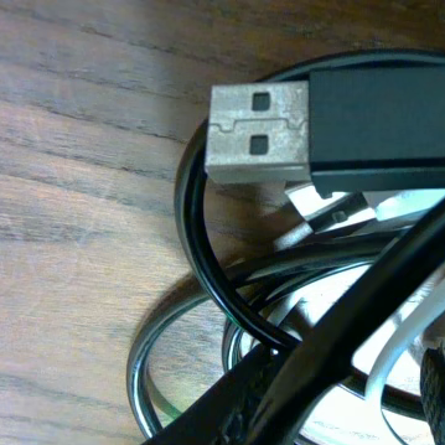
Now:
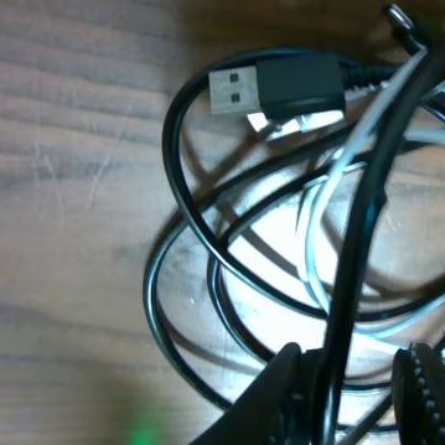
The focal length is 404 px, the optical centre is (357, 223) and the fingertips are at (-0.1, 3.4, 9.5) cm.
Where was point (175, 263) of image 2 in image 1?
[193, 349]
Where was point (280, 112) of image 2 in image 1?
[350, 182]
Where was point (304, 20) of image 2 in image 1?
[420, 32]
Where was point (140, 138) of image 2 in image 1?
[137, 200]
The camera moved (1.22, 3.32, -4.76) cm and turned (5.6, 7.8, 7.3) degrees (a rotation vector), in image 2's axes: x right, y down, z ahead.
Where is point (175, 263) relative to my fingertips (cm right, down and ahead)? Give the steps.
Match in image 1: (193, 349)
Lens distortion: small
Without the rotation = (193, 349) rotated by (-5.6, -7.8, -7.3) degrees = (139, 430)
Parallax in y = 430 − 263 = 167 px
Pixels from centre = 430 − 223 = 207 px
Depth = (focal length × move down − pixels from centre × move ahead) / parallax = (404 × 3.32 − 207 × (-4.76)) / 167 = (1341.28 − (-985.32)) / 167 = 2326.6 / 167 = 13.9 cm
Right of the camera = (x − centre x) × depth / focal length = (175 − 357) × 13.9 / 404 = -6.3 cm
Down from the camera = (y − centre y) × depth / focal length = (263 − 223) × 13.9 / 404 = 1.4 cm
From the fingertips = (right, down, depth) − fingertips = (-6.3, 1.4, 13.9) − (-0.1, 3.4, 9.5) = (-6.2, -2.0, 4.4) cm
Between the fingers? no
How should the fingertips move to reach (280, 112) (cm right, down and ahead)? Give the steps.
Match in image 1: (350, 182)
Lens distortion: small
Without the rotation = (350, 182) rotated by (-5.6, -7.8, -7.3) degrees = (292, 226)
Parallax in y = 226 − 112 = 114 px
Pixels from centre = 226 − 223 = 3 px
Depth = (focal length × move down − pixels from centre × move ahead) / parallax = (404 × 3.32 − 3 × (-4.76)) / 114 = (1341.28 − (-14.28)) / 114 = 1355.56 / 114 = 11.9 cm
Right of the camera = (x − centre x) × depth / focal length = (280 − 357) × 11.9 / 404 = -2.3 cm
Down from the camera = (y − centre y) × depth / focal length = (112 − 223) × 11.9 / 404 = -3.3 cm
From the fingertips = (right, down, depth) − fingertips = (-2.3, -3.3, 11.9) − (-0.1, 3.4, 9.5) = (-2.2, -6.7, 2.4) cm
Between the fingers? no
